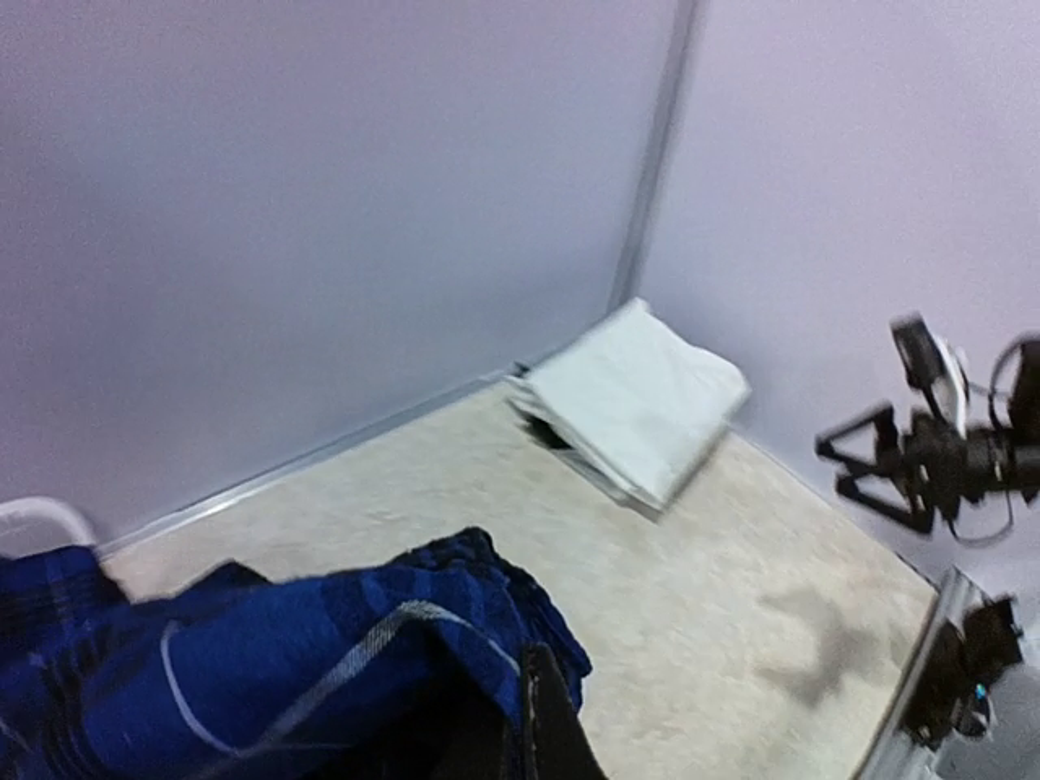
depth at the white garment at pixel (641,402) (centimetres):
70.3
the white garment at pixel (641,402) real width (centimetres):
22.9
